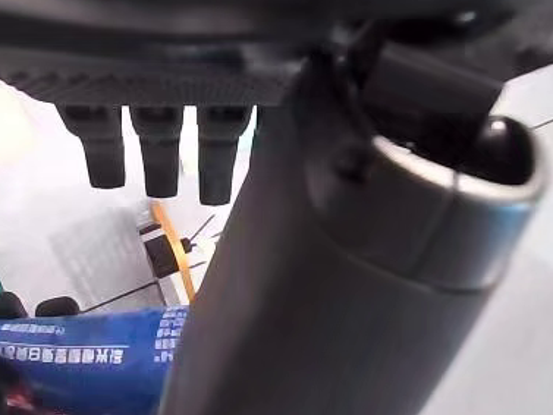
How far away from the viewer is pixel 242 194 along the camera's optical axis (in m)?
0.07

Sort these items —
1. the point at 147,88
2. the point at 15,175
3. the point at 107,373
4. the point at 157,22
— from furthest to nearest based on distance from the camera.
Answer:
the point at 15,175
the point at 107,373
the point at 147,88
the point at 157,22

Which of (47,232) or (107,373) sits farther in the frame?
(47,232)

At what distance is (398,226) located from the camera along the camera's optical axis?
0.179 ft

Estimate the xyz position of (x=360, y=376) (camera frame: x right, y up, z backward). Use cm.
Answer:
(1.1, -2.3, -6.4)

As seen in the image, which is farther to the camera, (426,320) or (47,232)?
(47,232)

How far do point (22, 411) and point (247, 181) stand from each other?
125 mm

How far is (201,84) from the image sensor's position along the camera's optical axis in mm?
69

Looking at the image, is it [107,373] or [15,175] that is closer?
[107,373]

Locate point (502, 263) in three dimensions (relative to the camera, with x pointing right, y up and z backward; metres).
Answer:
(0.027, -0.007, -0.059)

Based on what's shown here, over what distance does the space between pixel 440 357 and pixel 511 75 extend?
37mm

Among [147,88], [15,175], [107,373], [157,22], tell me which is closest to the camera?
[157,22]

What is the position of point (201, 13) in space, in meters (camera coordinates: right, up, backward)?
(-0.008, 0.021, -0.048)

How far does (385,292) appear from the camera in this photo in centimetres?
5.8

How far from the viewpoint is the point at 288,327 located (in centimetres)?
6.3

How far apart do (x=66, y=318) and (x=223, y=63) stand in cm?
11.3

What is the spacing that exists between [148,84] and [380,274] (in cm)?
4.5

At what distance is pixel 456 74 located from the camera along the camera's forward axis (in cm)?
5.3

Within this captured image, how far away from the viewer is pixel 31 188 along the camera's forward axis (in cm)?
61.2

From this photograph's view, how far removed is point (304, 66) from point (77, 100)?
0.04 metres

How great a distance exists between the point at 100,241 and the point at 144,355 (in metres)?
0.67

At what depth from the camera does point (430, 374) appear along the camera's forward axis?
6.6 cm

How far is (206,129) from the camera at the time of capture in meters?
0.13
